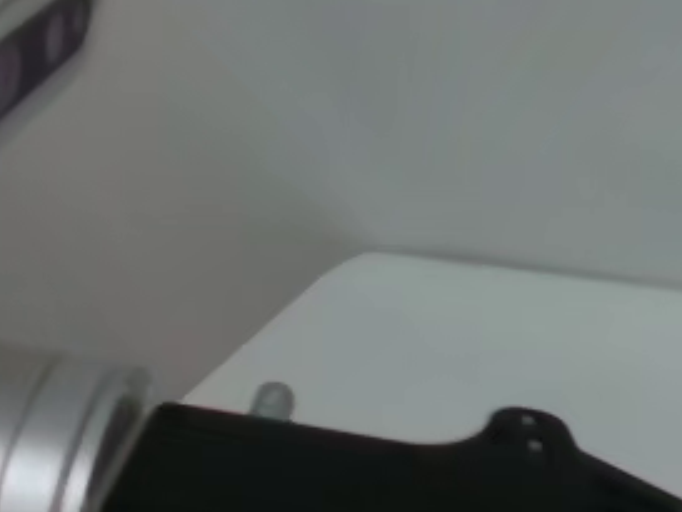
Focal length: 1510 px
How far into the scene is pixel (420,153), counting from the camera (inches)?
approx. 28.7 inches
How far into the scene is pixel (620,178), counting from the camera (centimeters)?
approx. 65.4 centimeters
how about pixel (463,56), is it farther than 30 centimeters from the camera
yes
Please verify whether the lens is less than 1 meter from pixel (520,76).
yes
